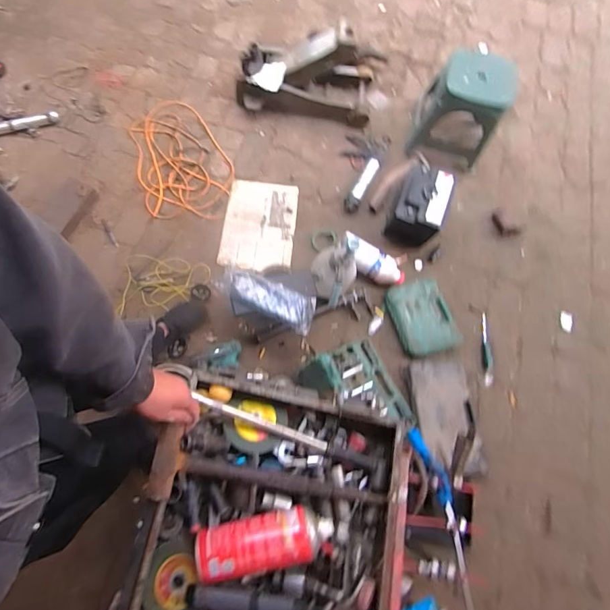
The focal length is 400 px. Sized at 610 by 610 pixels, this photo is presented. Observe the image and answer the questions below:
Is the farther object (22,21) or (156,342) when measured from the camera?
(22,21)

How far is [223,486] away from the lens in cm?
64.0

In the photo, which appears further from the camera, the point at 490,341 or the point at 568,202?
the point at 568,202

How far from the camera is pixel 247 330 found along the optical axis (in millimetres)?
1377

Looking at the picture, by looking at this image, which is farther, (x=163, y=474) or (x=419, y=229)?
(x=419, y=229)

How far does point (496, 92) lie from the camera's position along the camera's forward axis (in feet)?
4.585

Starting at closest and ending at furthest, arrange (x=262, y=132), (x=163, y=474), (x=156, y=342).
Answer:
1. (x=163, y=474)
2. (x=156, y=342)
3. (x=262, y=132)

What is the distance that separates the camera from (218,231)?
1.487 meters

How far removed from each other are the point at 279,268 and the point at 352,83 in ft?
3.207

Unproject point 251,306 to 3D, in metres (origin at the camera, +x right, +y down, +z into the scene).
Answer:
(-0.172, -0.002, 1.212)

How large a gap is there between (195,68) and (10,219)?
5.675 ft

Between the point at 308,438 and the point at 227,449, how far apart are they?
0.420ft

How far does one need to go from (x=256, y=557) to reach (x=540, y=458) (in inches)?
42.19

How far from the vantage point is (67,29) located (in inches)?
62.79

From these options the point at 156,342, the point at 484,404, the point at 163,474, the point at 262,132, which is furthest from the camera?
the point at 262,132

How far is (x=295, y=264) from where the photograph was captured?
1.441 metres

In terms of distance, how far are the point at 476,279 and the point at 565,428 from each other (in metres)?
0.517

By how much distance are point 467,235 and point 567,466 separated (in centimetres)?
77.4

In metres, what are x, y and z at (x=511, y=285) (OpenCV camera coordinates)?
(0.704, -0.083, 1.535)

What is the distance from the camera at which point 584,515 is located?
136.7 cm

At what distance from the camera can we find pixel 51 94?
58.23 inches

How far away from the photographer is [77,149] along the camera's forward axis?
57.53 inches

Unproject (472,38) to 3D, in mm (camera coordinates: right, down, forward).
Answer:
(777, -1268, 1915)
